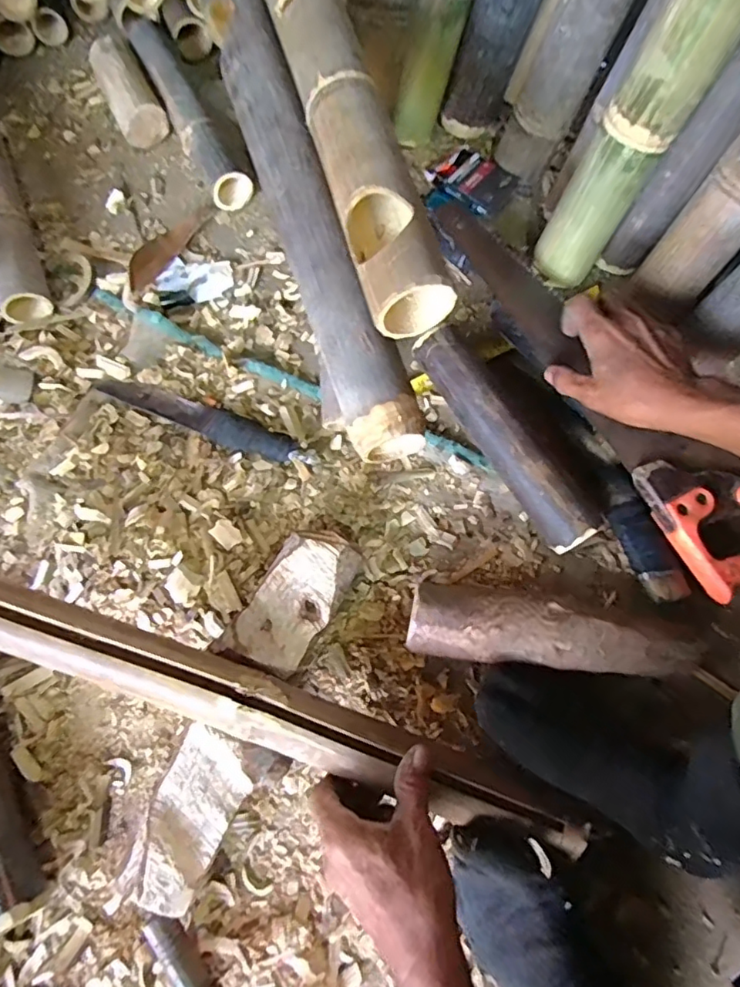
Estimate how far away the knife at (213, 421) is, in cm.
62.6
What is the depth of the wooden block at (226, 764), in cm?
51.6
